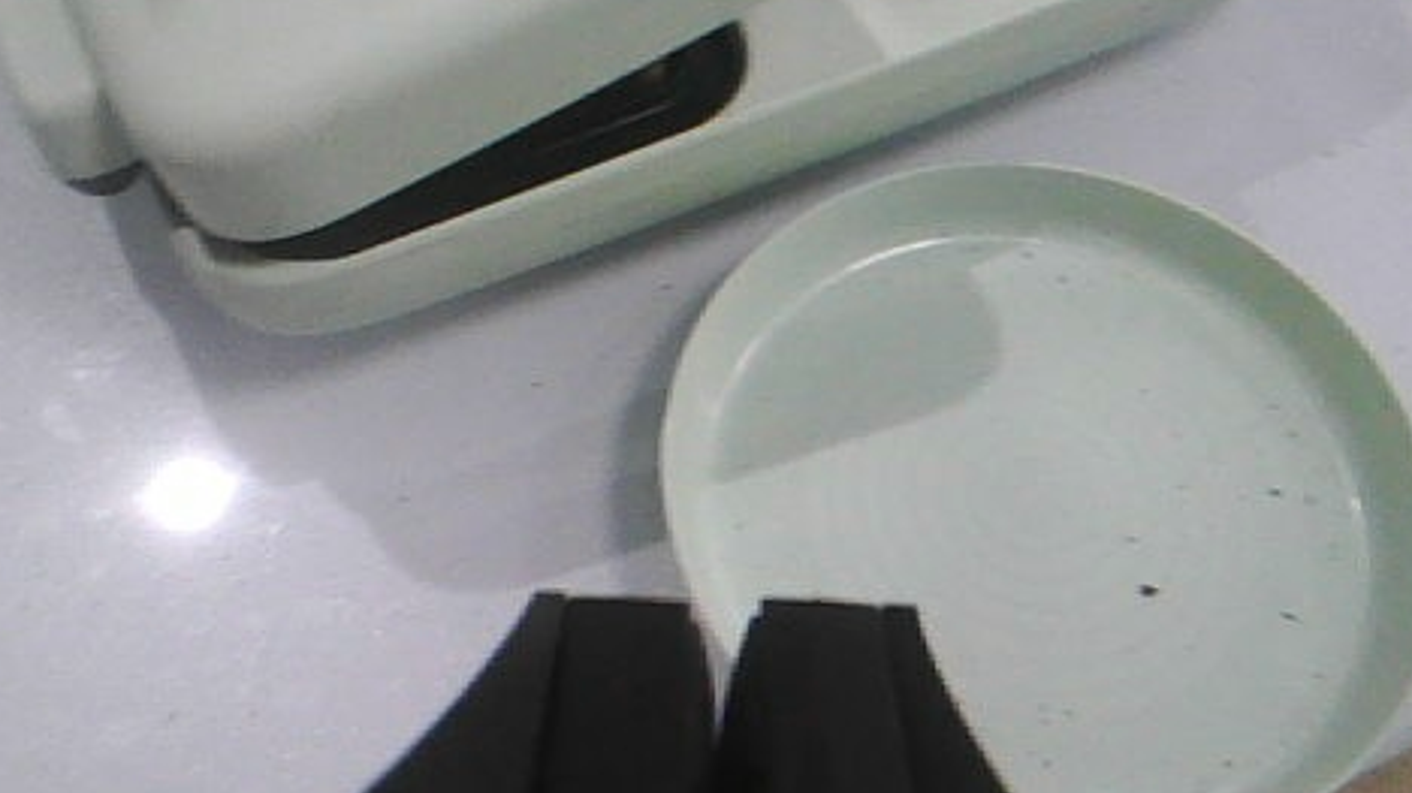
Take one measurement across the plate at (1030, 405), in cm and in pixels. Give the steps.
True span ~ 18.5 cm
Edges: (725, 282), (1400, 699)
Apparent span = sqrt((1400 - 725)**2 + (699 - 282)**2) = 793 px
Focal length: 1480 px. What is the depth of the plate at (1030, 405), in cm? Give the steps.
Distance = focal length * true span / apparent span = 1480 * 18.5 / 793 = 34.5 cm
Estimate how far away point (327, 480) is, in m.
0.371
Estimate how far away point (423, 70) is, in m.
0.306
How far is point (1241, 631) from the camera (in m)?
0.352
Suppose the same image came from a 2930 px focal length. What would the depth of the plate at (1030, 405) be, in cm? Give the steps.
Distance = focal length * true span / apparent span = 2930 * 18.5 / 793 = 68.4 cm
